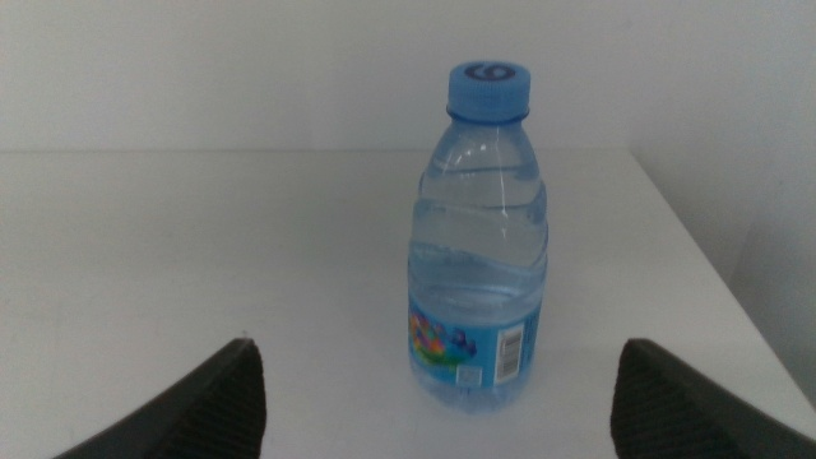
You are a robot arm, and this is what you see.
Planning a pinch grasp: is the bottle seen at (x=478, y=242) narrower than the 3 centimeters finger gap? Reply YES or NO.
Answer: NO.
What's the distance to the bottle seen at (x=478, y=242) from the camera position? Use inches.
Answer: Around 9.8 inches.
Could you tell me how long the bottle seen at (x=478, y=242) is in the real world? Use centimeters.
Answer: Around 16.9 centimeters.
